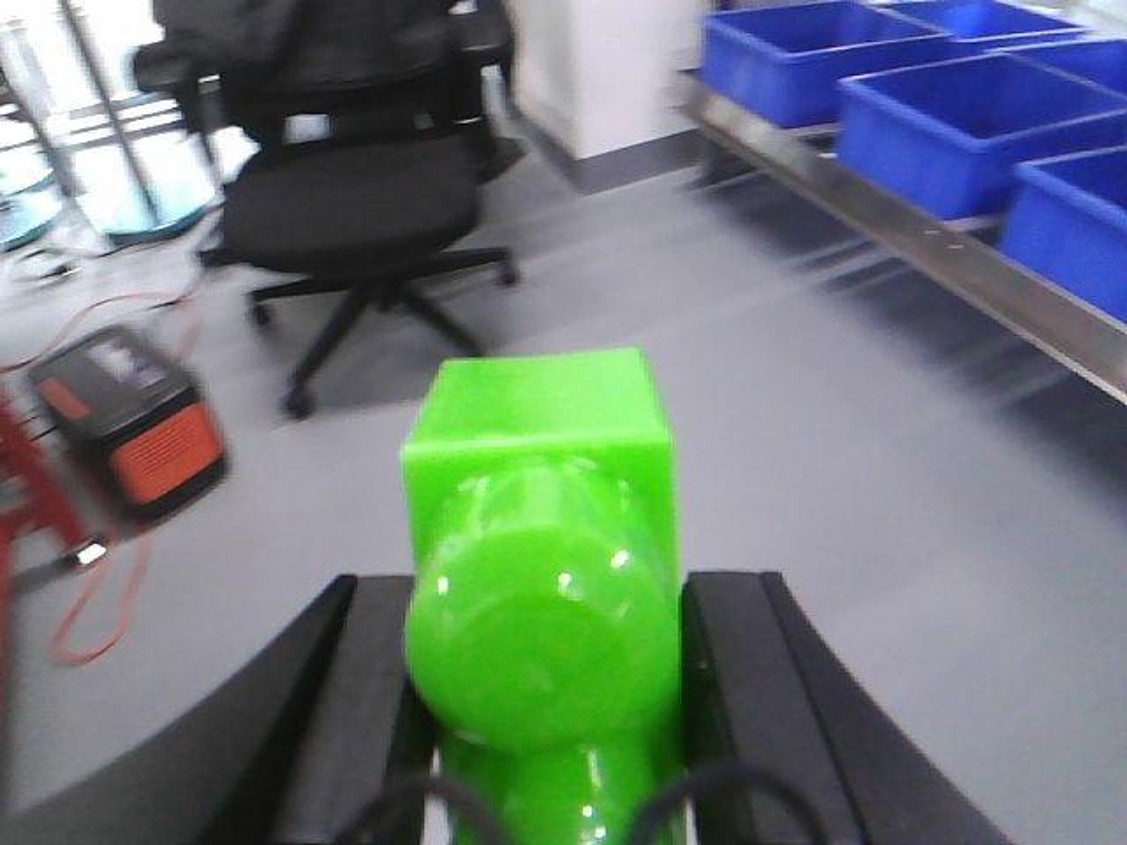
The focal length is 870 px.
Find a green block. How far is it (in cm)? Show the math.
Pixel: (539, 469)
Opposite edges: (411, 600), (681, 595)
Apparent size = √((681 − 411)² + (600 − 595)²) = 270 px
Real size ≈ 3.1 cm
Distance = focal length × real size ÷ apparent size = 870 × 3.1 ÷ 270 = 10.0 cm
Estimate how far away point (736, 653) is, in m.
0.095
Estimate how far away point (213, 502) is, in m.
1.655
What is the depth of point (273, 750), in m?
0.082
